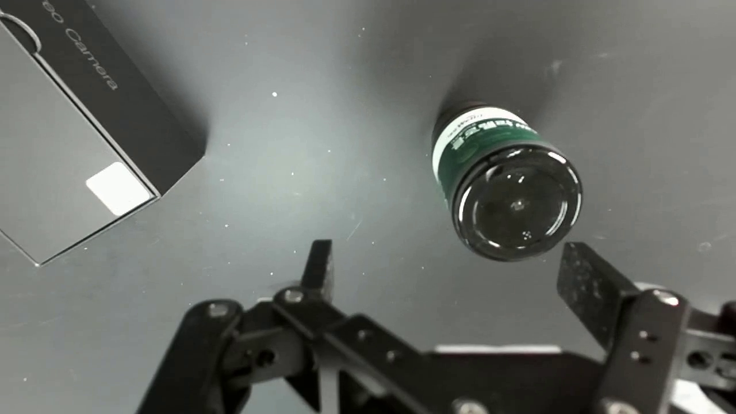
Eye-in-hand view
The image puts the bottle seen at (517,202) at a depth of 207 millimeters.
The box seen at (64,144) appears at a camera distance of 233 millimeters.
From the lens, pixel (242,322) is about 108 millimeters away.
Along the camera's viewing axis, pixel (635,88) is 298 millimeters out.
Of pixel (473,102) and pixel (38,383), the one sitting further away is pixel (38,383).
